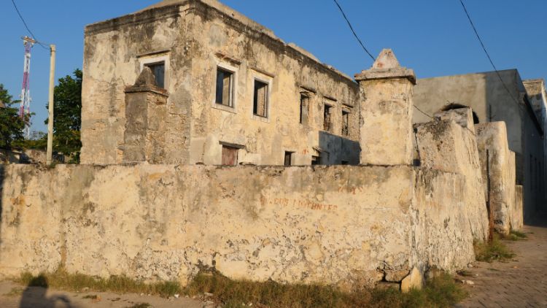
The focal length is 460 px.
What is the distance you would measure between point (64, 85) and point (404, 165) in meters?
20.1

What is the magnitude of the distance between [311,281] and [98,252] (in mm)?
3140

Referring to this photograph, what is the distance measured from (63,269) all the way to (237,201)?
292 centimetres

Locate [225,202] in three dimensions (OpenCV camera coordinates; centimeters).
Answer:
(-63, 64, 610)

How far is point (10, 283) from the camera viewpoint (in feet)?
23.0

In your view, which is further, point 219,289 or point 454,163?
point 454,163

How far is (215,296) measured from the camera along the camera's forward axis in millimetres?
5688

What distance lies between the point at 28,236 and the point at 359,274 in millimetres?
5058

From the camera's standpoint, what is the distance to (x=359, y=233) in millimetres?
5457

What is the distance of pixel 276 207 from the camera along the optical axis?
5.83m

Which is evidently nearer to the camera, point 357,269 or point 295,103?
point 357,269

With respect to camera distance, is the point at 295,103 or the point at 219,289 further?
the point at 295,103

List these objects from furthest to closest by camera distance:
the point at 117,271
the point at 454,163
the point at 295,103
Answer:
the point at 295,103, the point at 454,163, the point at 117,271

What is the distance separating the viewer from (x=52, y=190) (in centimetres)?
702

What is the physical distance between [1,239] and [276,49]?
988 cm

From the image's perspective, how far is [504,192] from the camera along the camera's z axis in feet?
37.9

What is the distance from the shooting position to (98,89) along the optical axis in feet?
45.7

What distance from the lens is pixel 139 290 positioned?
619cm

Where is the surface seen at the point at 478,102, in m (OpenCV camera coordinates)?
(8.57, -2.15, 19.41)

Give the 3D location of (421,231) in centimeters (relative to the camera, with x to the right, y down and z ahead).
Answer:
(182, 95, 570)

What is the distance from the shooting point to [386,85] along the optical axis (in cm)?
605

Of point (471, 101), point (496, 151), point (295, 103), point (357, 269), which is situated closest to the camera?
point (357, 269)

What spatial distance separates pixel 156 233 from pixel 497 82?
1709cm
